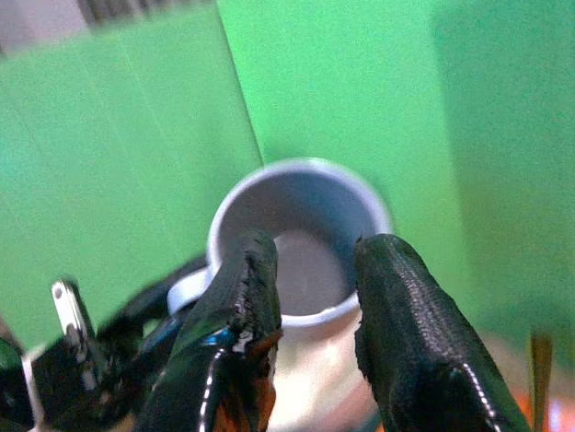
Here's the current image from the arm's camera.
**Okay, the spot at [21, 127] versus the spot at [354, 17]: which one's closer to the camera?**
spot at [354, 17]

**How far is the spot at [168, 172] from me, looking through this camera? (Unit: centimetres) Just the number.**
56.5

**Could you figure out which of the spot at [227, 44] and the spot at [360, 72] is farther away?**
spot at [227, 44]

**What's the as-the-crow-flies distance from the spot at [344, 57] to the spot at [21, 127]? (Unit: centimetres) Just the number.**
42.1

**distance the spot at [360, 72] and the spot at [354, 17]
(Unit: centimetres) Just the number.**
4.7

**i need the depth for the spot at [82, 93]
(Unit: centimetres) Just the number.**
50.1

